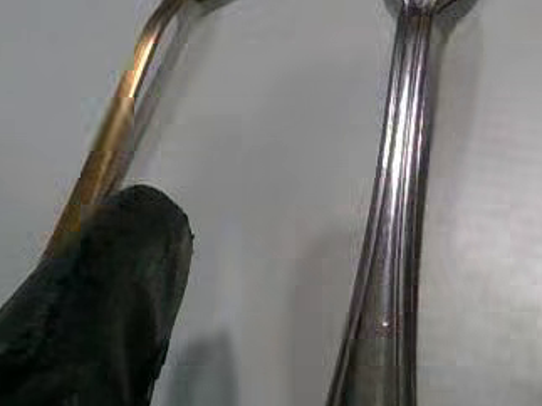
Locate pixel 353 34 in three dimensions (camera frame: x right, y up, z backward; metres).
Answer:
(0.018, 0.038, -0.148)

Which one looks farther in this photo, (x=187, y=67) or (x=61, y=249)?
(x=187, y=67)

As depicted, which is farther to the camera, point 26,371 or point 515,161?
point 515,161

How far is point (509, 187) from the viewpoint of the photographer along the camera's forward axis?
11.9 cm

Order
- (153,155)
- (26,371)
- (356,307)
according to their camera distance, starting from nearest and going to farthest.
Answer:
1. (26,371)
2. (356,307)
3. (153,155)

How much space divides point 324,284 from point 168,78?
0.070m

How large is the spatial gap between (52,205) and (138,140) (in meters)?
0.023

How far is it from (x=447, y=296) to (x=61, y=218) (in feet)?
0.273

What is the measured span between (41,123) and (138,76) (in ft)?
0.094

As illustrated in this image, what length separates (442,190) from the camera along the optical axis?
12.3 centimetres

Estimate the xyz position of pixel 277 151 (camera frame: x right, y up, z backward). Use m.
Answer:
(0.002, 0.011, -0.141)

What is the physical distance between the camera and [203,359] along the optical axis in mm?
125

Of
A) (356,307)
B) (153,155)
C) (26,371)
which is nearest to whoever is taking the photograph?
(26,371)

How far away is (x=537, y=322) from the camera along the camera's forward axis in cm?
10.6

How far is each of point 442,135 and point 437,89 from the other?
11 millimetres

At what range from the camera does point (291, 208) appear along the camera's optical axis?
5.26 inches

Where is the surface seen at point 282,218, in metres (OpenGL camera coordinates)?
(0.002, -0.003, -0.133)

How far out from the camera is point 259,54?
0.157 meters

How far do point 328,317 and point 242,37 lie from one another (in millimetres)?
75

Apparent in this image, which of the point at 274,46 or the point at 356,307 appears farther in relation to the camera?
the point at 274,46

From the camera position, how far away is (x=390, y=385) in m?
0.106

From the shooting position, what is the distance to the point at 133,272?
0.083 m

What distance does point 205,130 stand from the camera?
5.98 inches
